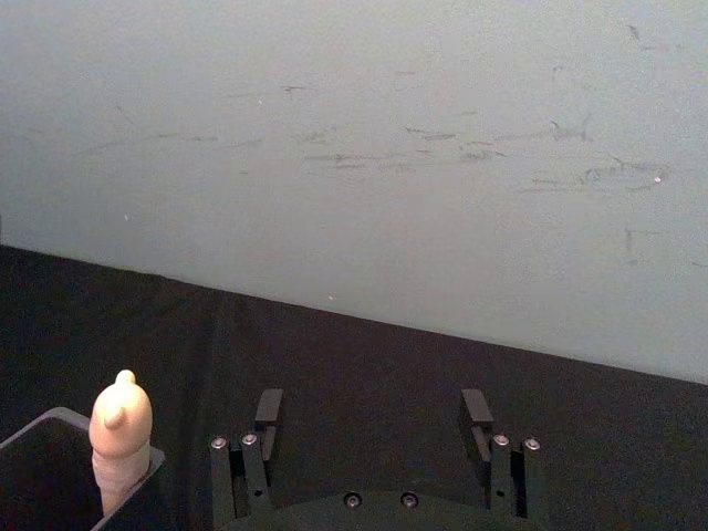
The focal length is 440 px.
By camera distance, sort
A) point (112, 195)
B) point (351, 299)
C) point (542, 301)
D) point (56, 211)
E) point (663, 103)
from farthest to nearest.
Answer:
1. point (56, 211)
2. point (112, 195)
3. point (351, 299)
4. point (542, 301)
5. point (663, 103)

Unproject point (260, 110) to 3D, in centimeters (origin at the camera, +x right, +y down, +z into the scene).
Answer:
(-8.3, -14.2, 39.5)

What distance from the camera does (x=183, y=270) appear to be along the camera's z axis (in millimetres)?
542

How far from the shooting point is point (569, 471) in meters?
0.27

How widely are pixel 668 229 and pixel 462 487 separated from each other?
222mm

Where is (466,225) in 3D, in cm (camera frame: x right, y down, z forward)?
(9.4, -3.4, 35.8)

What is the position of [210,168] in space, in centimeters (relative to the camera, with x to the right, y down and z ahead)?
(-14.6, -10.1, 45.0)

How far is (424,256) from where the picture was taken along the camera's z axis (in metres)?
0.39

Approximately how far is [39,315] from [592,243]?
0.56 m

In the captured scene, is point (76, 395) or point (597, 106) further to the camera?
point (76, 395)

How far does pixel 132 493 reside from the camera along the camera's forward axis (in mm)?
137

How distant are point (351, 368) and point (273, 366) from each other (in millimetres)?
68

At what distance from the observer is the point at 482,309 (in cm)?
38.4

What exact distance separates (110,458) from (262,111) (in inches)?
13.10

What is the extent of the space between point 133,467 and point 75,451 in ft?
0.20

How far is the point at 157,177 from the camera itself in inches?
19.28

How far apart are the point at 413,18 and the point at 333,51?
0.07 m

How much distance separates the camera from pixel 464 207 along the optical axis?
352 millimetres

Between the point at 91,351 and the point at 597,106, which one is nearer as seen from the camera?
the point at 597,106

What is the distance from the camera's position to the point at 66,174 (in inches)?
22.01

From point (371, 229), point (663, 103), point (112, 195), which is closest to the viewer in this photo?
point (663, 103)

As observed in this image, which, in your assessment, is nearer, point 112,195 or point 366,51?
point 366,51

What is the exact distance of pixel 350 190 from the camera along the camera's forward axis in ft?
1.28
